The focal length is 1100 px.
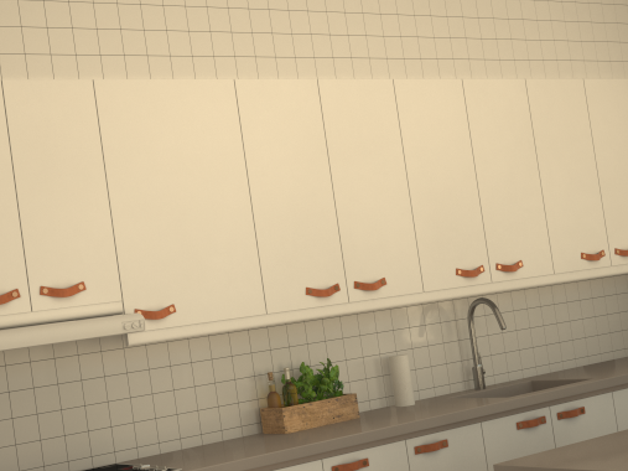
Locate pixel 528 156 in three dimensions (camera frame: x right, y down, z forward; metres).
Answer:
(0.98, -0.36, 5.15)

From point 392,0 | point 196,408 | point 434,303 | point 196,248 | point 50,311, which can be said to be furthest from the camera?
point 434,303

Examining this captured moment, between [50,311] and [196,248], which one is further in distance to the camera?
[196,248]

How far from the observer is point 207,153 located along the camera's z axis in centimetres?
413

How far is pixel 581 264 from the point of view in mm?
5270

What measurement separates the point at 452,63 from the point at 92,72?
1766 mm

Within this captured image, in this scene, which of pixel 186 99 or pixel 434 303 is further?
pixel 434 303

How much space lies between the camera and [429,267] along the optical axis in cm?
471

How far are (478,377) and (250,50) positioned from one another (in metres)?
1.88

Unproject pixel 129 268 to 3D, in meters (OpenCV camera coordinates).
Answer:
(-0.66, 0.12, 3.87)

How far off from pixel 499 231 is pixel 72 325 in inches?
85.7

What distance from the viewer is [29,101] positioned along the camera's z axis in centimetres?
374

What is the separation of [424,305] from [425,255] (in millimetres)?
468

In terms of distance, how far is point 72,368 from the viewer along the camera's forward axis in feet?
13.3

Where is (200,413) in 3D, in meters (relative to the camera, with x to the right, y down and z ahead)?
(-0.45, 0.71, 4.34)

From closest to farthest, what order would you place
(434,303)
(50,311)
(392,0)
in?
1. (50,311)
2. (392,0)
3. (434,303)

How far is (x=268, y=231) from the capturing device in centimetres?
425

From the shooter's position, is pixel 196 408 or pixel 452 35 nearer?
pixel 196 408

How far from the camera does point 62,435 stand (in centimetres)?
398

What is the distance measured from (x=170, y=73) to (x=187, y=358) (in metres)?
1.12

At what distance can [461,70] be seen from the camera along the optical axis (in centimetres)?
499

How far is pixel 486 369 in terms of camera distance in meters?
5.28

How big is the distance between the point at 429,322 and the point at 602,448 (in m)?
1.73
